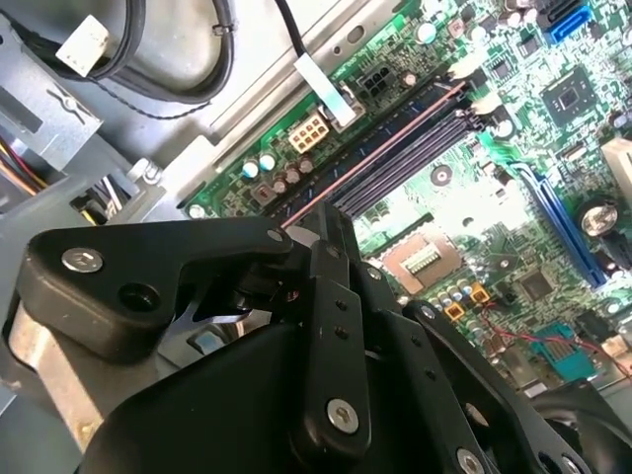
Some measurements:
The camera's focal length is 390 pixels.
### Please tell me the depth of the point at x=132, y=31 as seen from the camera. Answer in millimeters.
168 mm

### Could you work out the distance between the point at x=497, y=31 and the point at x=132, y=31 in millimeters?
165 mm

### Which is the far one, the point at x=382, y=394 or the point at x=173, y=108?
The point at x=173, y=108

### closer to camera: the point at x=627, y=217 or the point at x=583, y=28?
The point at x=583, y=28

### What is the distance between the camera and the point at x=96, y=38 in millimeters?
175 mm

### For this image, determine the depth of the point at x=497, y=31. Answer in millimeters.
180 mm

